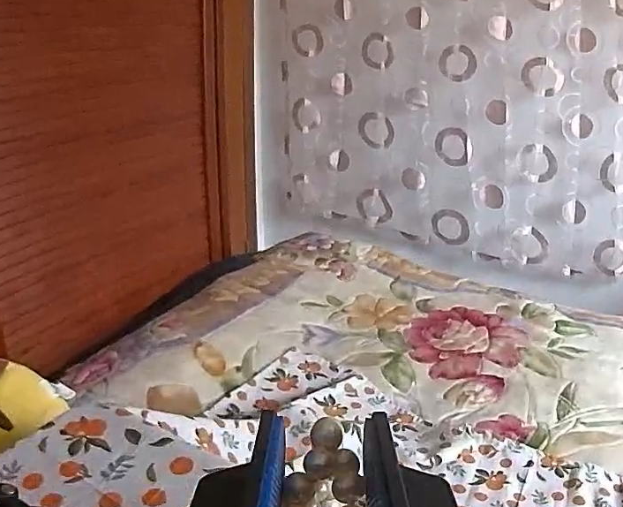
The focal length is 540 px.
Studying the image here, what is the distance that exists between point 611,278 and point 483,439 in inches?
53.60

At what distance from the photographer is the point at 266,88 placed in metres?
2.318

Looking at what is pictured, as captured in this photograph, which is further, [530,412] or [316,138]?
[316,138]

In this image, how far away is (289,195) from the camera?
2432 millimetres

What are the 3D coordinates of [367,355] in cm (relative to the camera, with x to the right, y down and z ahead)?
(11.4, 20.8, 109.5)

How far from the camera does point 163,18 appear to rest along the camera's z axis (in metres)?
1.133

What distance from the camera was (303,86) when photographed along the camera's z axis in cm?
223.8

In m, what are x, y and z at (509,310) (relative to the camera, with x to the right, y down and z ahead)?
(0.479, 0.133, 1.250)

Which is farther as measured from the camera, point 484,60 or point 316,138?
point 316,138

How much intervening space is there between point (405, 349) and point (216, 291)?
449 mm

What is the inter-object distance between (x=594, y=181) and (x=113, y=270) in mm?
1626

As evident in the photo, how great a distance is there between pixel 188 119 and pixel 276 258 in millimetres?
440

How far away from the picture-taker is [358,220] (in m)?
2.312

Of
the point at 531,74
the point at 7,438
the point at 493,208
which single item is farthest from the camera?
the point at 493,208

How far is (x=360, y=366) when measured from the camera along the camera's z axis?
105.6cm

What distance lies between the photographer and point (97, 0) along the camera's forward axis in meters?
0.958

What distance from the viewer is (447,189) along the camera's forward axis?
2.080 m

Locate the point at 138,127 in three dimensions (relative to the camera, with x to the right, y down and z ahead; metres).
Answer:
(-0.380, -0.282, 1.141)

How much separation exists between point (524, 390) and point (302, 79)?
5.493 feet

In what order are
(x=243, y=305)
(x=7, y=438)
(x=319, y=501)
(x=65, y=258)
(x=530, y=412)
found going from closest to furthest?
(x=319, y=501) < (x=7, y=438) < (x=530, y=412) < (x=65, y=258) < (x=243, y=305)

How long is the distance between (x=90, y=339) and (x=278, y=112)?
150.0cm

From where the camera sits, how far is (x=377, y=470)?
0.093m

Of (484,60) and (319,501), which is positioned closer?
(319,501)
